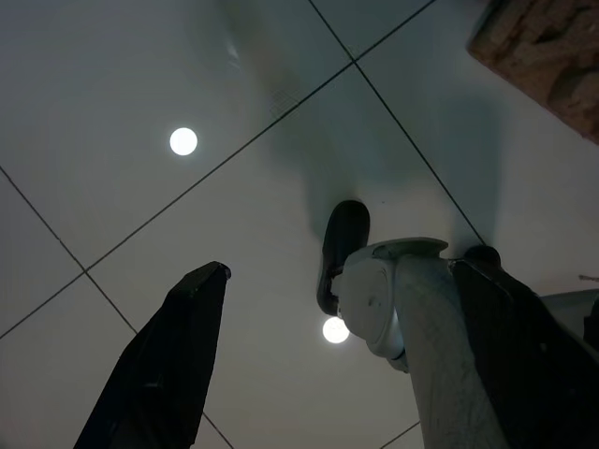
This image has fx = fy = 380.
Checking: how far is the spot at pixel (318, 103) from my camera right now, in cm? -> 61.0 cm
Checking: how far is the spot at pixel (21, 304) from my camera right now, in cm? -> 65.6 cm
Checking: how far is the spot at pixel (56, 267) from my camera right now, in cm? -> 64.9 cm
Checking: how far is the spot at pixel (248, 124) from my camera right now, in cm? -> 61.4 cm
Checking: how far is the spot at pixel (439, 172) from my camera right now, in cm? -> 62.4 cm
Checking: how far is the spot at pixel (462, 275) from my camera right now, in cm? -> 10.4 cm
